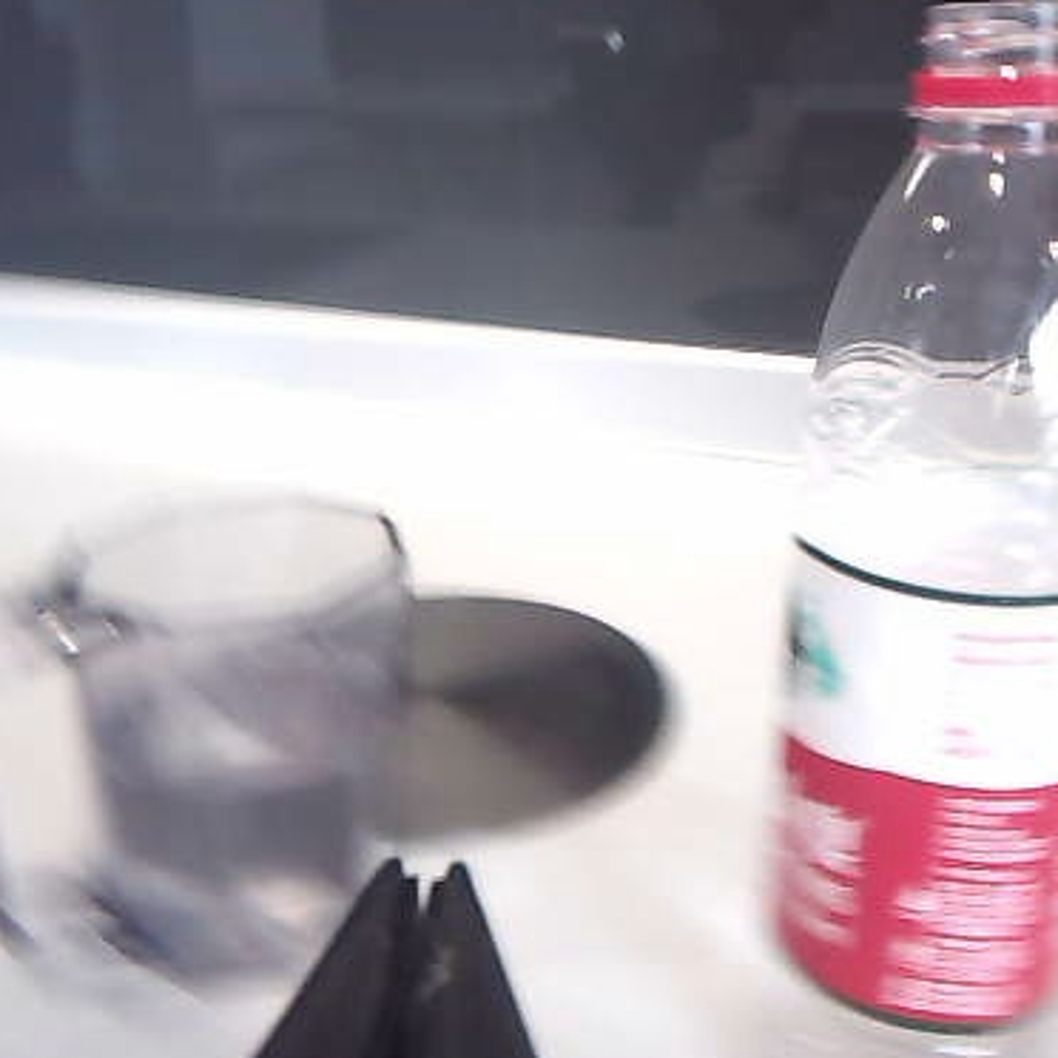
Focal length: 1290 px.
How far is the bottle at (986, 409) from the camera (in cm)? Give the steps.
Real size ≈ 18.7 cm
Edges: (919, 1024), (1031, 0)
Apparent size = √((1031 − 919)² + (1024 − 0)²) = 1030 px
Distance = focal length × real size / apparent size = 1290 × 18.7 / 1030 = 23.4 cm
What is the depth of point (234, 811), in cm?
28.6
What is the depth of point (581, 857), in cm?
36.1
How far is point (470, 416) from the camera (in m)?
0.747
